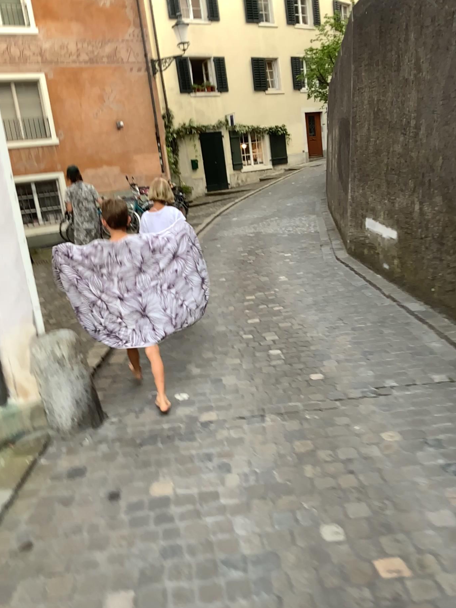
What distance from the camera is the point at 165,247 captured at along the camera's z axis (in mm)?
3165

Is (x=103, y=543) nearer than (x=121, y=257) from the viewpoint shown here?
Yes

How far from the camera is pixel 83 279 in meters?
3.08

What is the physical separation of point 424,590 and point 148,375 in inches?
89.3

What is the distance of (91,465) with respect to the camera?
2.61 m

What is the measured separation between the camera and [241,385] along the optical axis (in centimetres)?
339

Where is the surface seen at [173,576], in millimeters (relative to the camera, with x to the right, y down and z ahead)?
(-192, 961, 1887)

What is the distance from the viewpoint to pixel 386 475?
7.61 ft

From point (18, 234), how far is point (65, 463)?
1216 millimetres

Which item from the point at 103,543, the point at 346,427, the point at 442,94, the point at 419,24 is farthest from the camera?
the point at 419,24

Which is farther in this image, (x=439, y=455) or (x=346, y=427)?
(x=346, y=427)

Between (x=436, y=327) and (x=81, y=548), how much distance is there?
9.62 feet

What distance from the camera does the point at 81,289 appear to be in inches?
122

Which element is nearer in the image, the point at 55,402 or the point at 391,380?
the point at 55,402

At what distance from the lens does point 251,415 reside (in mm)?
2983

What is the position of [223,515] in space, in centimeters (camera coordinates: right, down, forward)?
(-2, 86, 217)

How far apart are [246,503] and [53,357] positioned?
132 centimetres

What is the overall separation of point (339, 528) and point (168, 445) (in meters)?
1.02

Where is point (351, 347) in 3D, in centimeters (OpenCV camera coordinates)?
(88, 31, 379)

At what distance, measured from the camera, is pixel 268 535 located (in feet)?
6.68

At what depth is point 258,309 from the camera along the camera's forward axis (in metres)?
4.87

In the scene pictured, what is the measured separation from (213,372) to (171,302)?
707mm

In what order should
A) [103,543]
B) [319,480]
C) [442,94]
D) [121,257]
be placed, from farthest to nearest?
1. [442,94]
2. [121,257]
3. [319,480]
4. [103,543]
